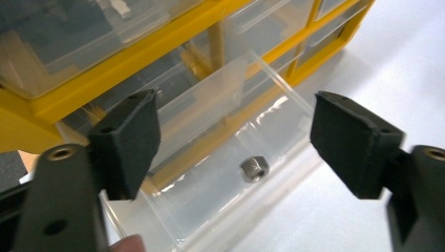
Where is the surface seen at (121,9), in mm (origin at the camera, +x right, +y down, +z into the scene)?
(-50, -58, 113)

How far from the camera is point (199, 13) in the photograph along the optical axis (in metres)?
0.137

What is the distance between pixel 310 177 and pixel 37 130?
29.3cm

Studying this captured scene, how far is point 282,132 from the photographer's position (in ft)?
1.091

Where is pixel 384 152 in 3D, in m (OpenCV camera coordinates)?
(0.054, 0.009, 0.076)

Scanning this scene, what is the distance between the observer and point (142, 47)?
128mm

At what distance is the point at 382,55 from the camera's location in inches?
15.08

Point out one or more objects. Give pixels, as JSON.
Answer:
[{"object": "clear plastic drawer", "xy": [220, 99]}, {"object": "small steel hex nut", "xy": [254, 169]}]

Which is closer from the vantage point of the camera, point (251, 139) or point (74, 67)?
point (74, 67)

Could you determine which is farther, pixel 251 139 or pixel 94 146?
pixel 251 139

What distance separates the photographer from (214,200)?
0.976ft

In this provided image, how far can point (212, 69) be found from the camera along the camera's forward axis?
217 mm

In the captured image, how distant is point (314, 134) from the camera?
110 millimetres

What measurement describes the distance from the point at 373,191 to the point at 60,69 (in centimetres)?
14.9

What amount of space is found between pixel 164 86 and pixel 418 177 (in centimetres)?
21.8

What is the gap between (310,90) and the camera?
14.15 inches

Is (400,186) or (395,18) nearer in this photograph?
(400,186)

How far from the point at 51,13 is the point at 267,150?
278 millimetres
